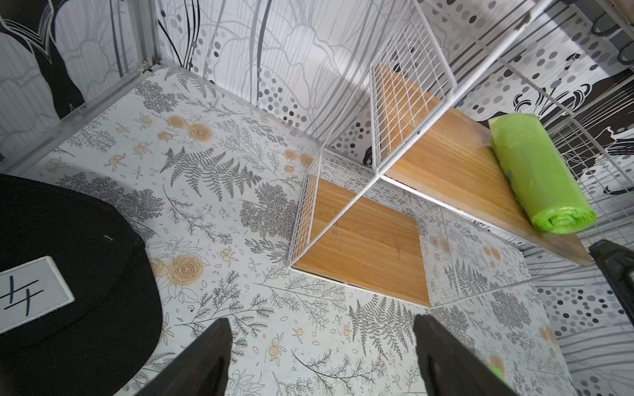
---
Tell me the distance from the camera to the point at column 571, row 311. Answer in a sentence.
It's roughly 62.7 centimeters from the lens.
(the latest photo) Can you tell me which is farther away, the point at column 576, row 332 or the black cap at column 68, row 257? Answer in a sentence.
The farther one is the point at column 576, row 332.
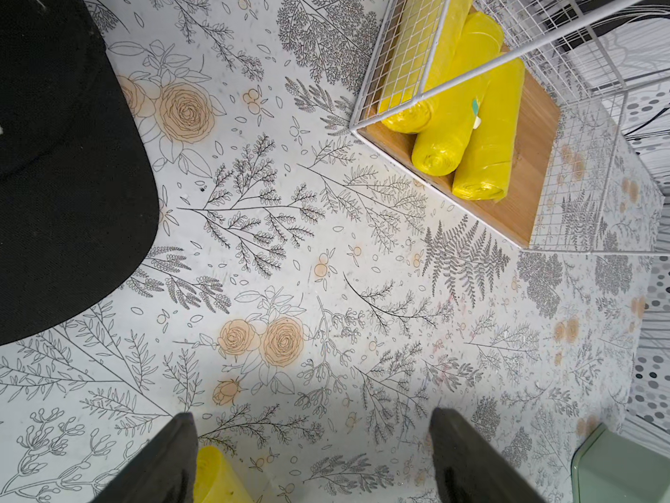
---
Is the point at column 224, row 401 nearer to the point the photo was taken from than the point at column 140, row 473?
no
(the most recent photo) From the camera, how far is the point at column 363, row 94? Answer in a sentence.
Its depth is about 29.5 centimeters.
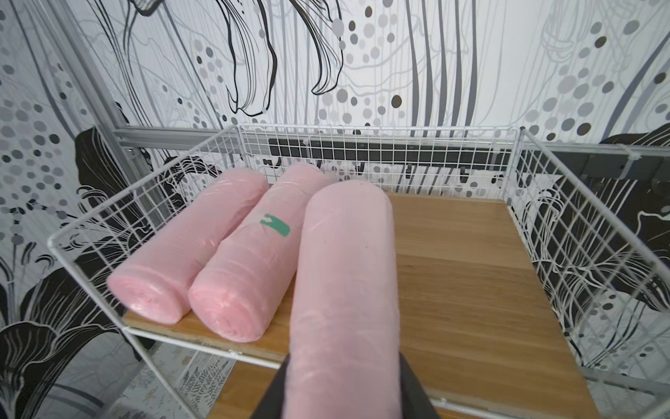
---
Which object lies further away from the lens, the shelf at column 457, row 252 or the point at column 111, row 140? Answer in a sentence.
My answer is the point at column 111, row 140.
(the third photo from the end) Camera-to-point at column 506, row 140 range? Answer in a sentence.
The camera is 27.6 centimeters from the point at column 506, row 140.
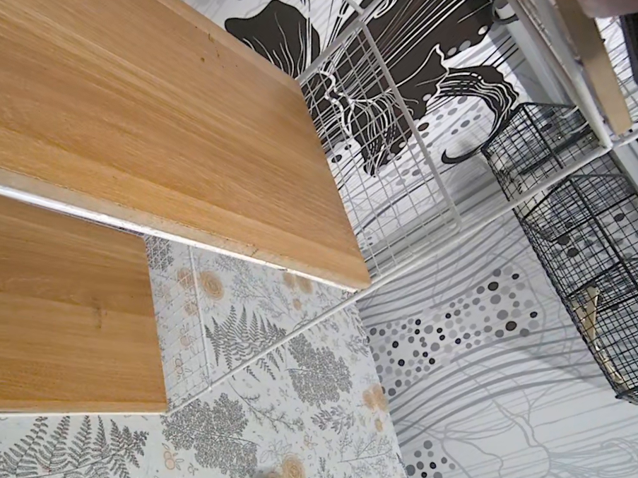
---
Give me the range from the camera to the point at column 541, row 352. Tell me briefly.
Looks like 76.9 centimeters.
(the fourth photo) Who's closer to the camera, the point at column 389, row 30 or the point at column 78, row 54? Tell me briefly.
The point at column 78, row 54.
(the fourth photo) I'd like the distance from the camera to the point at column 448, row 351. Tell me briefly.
Approximately 84.9 centimeters.
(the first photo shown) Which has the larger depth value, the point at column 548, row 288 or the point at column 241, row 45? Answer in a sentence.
The point at column 548, row 288 sits farther back.
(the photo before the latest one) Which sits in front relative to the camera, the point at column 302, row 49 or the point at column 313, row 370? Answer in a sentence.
The point at column 313, row 370 is closer.
